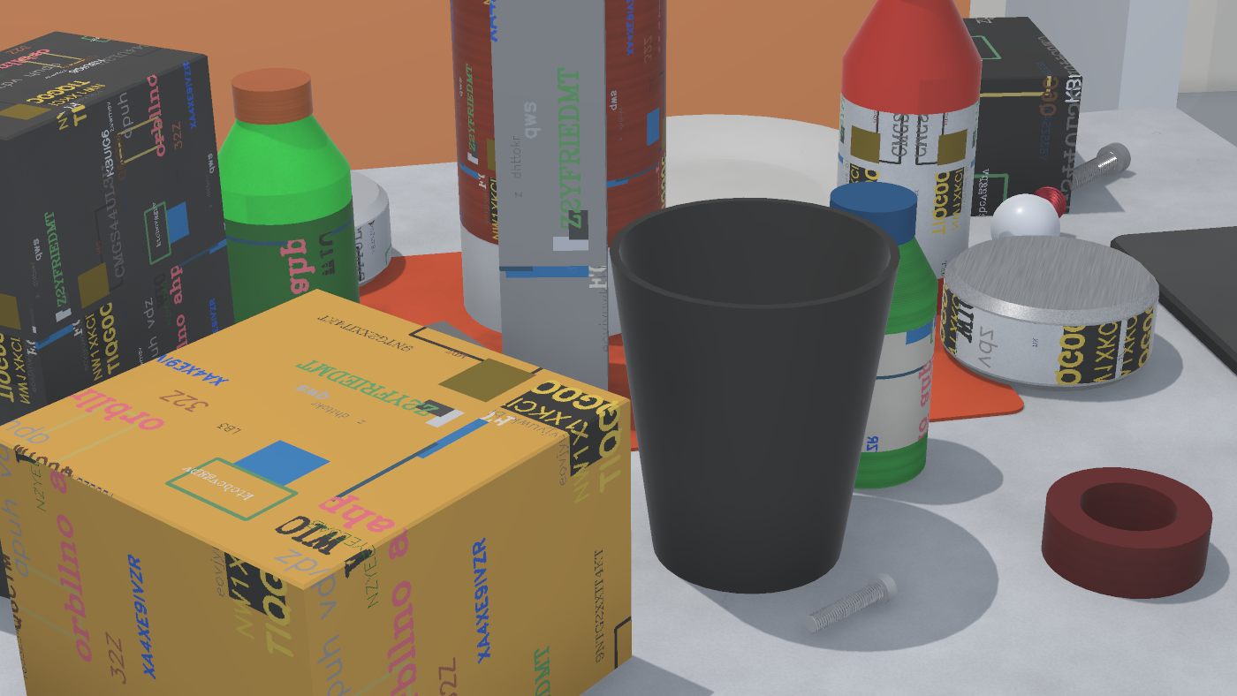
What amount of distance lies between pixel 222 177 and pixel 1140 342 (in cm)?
36.2

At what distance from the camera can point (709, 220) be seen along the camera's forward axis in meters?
0.65

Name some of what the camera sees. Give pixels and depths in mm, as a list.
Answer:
- bottle (284, 197): 719 mm

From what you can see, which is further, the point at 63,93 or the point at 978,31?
the point at 978,31

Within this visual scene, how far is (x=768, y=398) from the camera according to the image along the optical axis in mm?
582

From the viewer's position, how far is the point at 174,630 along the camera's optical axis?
50.6 cm

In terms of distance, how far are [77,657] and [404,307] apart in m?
0.31

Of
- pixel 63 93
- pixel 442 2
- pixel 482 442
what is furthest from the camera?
pixel 442 2

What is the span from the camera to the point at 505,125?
2.263 feet

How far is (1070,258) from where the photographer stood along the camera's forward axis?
78.2cm

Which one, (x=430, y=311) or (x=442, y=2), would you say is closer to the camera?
(x=430, y=311)

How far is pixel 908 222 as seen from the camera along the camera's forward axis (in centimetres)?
65.3

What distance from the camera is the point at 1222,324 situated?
790mm

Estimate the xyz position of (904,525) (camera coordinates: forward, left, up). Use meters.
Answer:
(0.662, -0.099, -0.062)

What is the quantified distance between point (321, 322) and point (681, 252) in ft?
0.41

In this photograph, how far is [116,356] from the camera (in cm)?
60.1

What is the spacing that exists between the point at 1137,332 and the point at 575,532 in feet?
0.98

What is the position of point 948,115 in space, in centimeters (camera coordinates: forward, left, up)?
(78.3, -13.5, 9.5)
